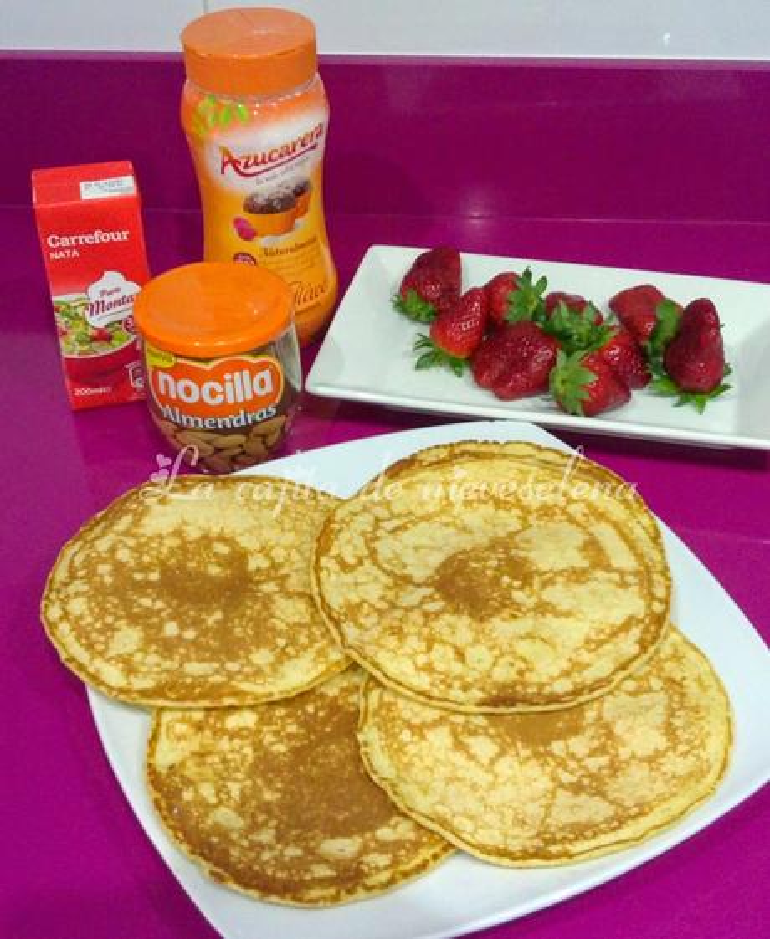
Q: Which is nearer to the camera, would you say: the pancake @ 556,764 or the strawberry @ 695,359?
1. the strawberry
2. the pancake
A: 2
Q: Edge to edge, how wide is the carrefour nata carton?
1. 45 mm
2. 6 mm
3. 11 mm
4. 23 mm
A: 1
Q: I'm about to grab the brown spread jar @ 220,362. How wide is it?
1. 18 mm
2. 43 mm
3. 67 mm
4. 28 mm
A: 3
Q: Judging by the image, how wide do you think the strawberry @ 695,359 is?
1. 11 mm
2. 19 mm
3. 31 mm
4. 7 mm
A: 3
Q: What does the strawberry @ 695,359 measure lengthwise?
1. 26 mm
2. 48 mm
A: 2
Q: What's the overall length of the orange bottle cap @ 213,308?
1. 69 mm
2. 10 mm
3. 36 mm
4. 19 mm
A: 1
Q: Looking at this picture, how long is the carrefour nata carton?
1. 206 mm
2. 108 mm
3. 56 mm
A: 2
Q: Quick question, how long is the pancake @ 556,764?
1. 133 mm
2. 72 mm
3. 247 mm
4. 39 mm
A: 1
